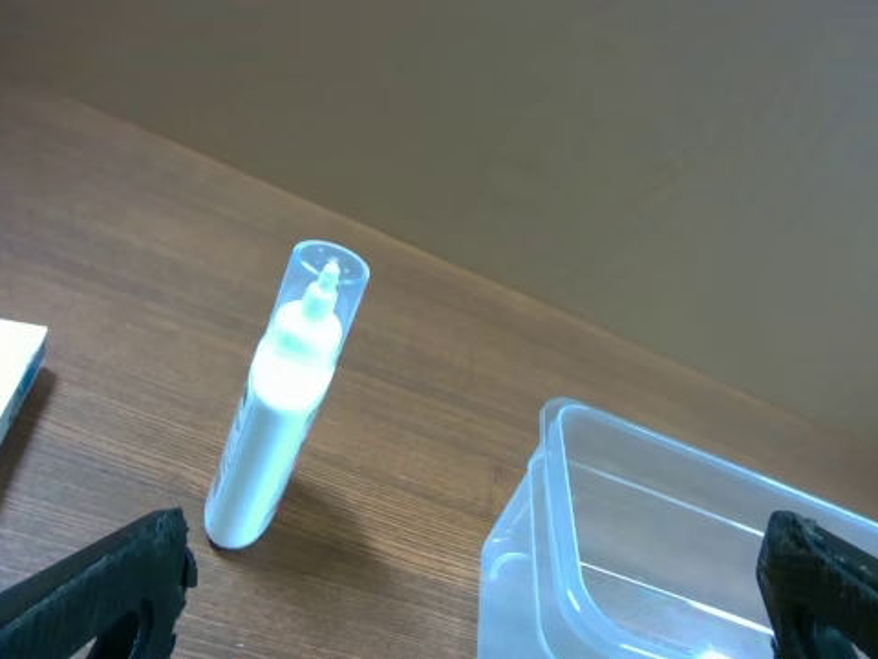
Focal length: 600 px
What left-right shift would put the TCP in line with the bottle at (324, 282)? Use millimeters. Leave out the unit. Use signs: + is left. 57
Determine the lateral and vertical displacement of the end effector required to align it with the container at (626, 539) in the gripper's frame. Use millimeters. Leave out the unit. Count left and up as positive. -78, -164
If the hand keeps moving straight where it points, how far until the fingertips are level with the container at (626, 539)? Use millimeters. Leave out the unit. 162
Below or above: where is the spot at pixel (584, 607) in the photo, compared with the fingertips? below
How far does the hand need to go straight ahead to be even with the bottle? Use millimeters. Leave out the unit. 136
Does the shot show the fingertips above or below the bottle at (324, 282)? below
